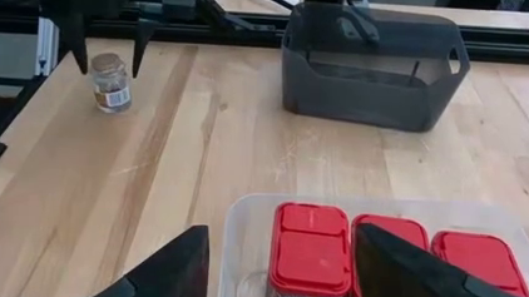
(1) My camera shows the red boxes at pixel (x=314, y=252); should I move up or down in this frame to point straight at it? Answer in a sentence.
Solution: It has to go down to point at the red boxes at pixel (x=314, y=252).
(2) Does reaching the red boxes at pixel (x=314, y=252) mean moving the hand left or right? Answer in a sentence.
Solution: The answer is right.
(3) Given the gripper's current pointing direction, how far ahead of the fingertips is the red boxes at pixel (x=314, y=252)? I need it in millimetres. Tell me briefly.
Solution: About 114 mm along the axis.
